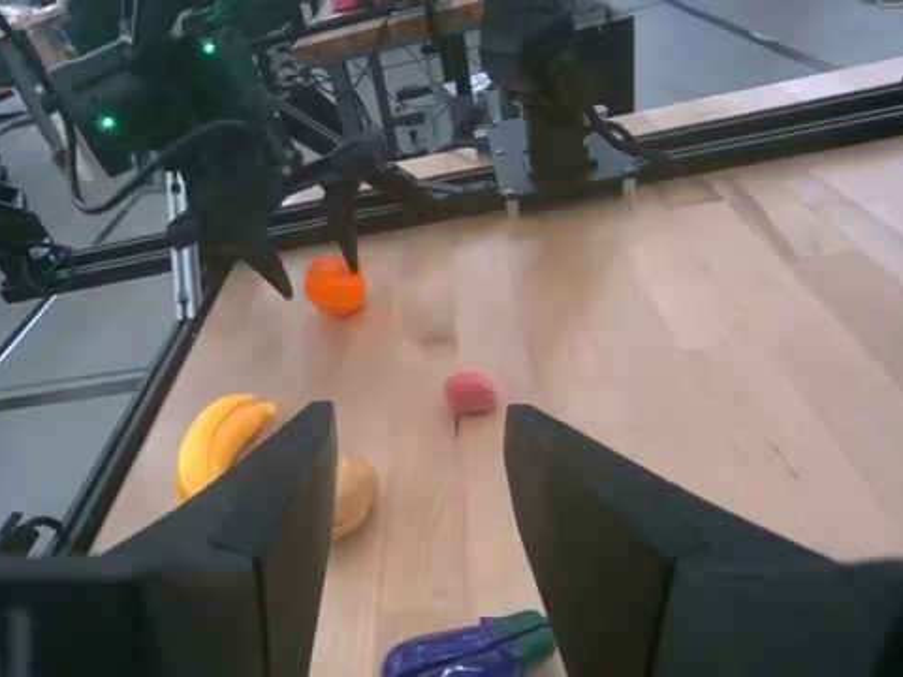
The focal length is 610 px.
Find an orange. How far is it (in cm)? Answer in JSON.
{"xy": [332, 283], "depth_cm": 51.1}
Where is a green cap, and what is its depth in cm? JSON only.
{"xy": [533, 647], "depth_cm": 25.0}
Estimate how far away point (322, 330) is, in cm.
51.8
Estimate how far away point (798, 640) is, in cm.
4.3
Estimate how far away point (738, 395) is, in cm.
35.1
